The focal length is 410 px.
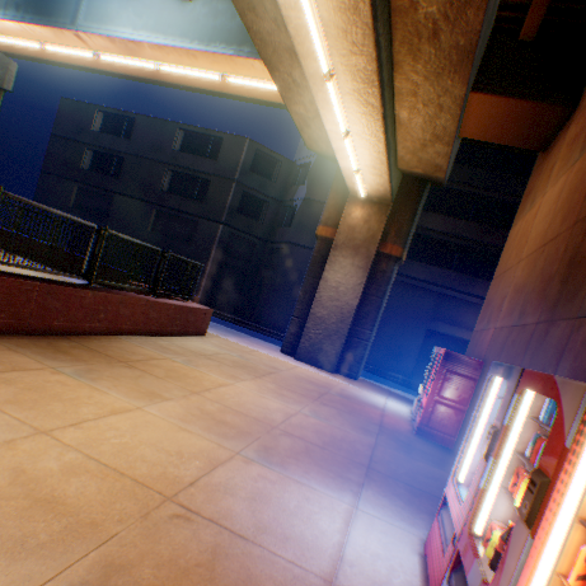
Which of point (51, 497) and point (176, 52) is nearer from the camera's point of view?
point (51, 497)

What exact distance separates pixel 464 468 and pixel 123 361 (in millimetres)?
5743

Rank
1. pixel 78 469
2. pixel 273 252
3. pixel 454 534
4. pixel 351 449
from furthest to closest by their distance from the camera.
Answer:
pixel 273 252
pixel 351 449
pixel 78 469
pixel 454 534

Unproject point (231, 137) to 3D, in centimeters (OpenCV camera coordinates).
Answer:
(-423, -1049, 2905)

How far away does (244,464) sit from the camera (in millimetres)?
4525

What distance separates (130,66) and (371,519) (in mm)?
15370

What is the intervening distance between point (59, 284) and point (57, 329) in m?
0.88

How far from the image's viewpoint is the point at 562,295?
546cm

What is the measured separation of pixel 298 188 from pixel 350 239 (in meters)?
15.0

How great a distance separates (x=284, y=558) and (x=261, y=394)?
16.3 feet

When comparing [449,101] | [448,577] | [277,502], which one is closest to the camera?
[448,577]

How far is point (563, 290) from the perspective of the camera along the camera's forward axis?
18.0 feet

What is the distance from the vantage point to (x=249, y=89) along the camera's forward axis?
512 inches

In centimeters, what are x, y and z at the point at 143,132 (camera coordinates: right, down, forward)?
(-1110, -1164, 3108)

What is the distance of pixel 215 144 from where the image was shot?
99.2 feet

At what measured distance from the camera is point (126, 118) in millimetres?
31754

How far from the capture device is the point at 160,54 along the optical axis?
12648 mm

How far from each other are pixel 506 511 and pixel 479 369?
648 cm

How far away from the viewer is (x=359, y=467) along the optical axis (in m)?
5.67

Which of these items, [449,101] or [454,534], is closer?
[454,534]

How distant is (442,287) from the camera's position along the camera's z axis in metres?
24.3

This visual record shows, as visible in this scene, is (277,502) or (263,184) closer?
(277,502)

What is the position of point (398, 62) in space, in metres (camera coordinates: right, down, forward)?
(1.96, -4.25, 8.12)
